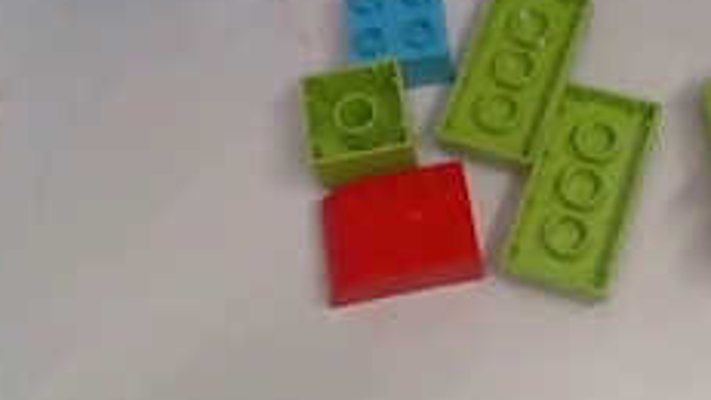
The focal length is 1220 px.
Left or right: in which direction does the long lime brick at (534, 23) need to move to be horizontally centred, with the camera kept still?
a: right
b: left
b
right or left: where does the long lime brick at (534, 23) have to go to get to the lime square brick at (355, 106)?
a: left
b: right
a
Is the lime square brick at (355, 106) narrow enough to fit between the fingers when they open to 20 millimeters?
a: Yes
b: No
b
